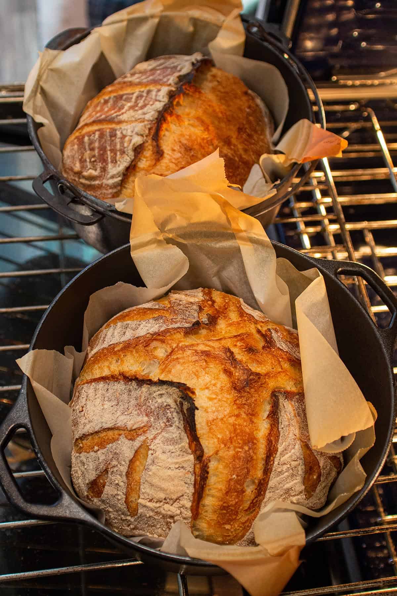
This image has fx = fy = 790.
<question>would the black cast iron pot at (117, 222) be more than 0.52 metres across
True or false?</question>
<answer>false</answer>
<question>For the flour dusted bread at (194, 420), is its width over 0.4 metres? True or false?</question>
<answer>false</answer>
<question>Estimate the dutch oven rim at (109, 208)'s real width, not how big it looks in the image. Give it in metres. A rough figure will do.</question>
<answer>0.27 metres</answer>
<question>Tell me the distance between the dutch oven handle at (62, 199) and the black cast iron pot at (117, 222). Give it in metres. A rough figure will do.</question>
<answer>0.07 metres</answer>
